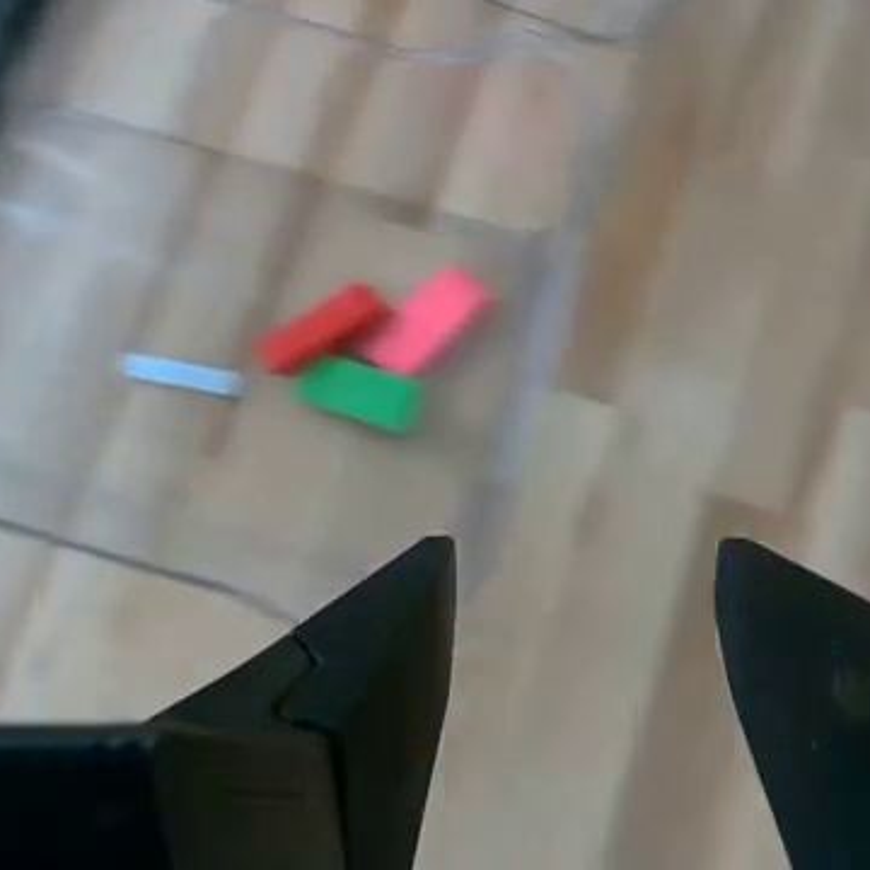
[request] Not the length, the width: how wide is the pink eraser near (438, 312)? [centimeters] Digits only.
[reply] 2.4
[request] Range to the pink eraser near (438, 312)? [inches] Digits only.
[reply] 11.7
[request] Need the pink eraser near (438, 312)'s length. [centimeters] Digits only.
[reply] 4.9
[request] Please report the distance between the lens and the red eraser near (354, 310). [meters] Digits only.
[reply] 0.288
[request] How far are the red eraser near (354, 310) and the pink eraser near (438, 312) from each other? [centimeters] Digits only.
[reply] 3.1
